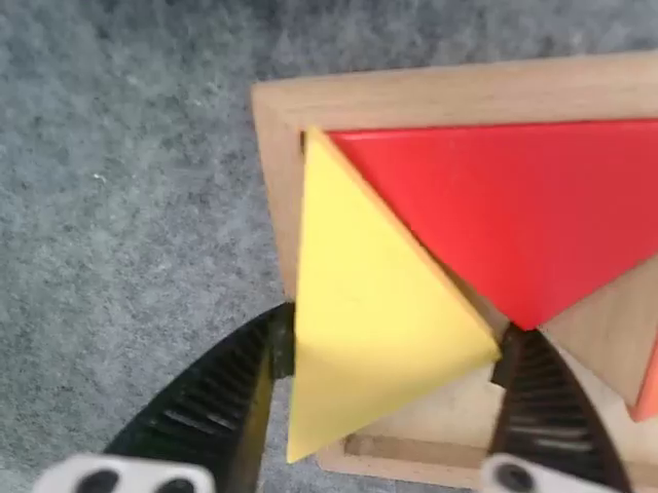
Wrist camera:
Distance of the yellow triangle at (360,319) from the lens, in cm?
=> 11.5
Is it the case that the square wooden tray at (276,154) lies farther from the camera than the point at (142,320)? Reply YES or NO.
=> NO
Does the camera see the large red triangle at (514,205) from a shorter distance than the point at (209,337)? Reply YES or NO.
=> YES
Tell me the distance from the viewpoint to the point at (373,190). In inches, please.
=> 4.1
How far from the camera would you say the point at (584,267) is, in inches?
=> 4.1
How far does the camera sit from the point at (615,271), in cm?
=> 10.4
